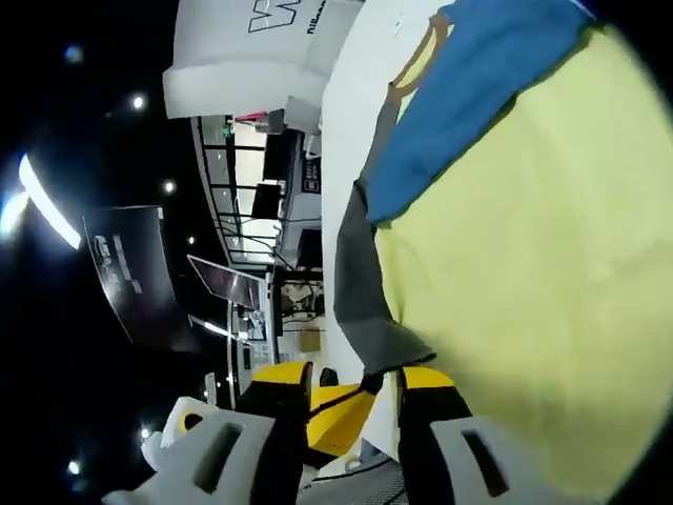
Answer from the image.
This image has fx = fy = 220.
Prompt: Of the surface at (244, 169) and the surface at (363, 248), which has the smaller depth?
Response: The surface at (363, 248)

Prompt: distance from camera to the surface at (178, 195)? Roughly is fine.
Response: 2.9 m

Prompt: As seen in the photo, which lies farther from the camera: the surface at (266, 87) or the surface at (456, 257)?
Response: The surface at (266, 87)

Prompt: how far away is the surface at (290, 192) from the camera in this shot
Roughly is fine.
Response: 2.0 m

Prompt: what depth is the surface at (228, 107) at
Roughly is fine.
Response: 1.8 m

